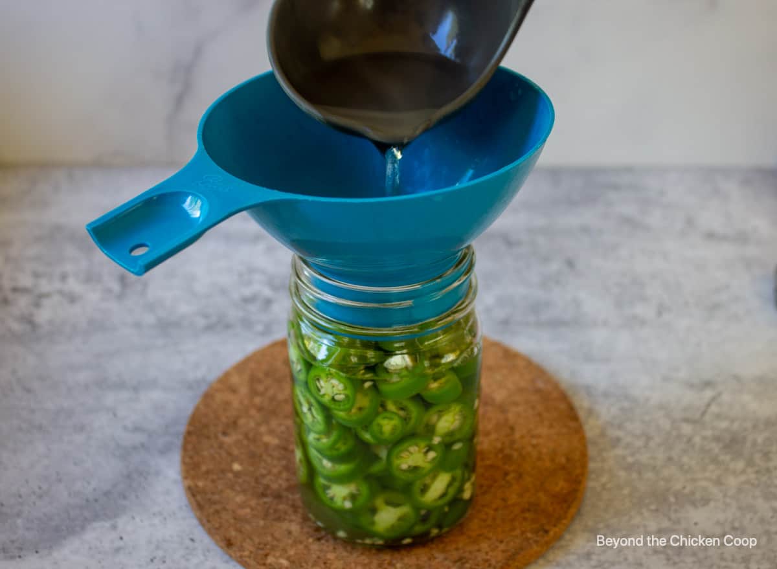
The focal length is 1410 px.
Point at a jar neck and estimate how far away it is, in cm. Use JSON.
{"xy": [384, 300], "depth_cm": 62.4}
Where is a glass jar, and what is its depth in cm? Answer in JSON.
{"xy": [386, 403], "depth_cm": 64.1}
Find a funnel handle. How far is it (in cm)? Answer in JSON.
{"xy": [173, 215], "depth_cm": 55.7}
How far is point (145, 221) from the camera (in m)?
0.56
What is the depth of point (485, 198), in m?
0.57
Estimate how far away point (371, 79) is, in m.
0.65
